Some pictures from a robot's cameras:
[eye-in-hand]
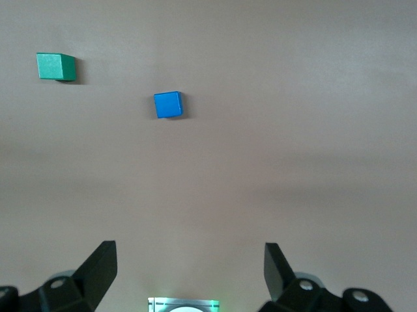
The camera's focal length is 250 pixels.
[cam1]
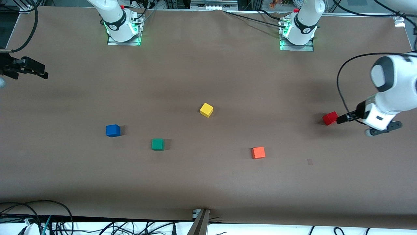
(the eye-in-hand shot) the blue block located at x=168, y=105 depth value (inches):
20
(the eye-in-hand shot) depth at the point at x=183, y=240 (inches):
25
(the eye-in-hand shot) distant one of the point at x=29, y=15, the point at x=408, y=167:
point at x=408, y=167
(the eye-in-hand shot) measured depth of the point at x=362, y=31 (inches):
21
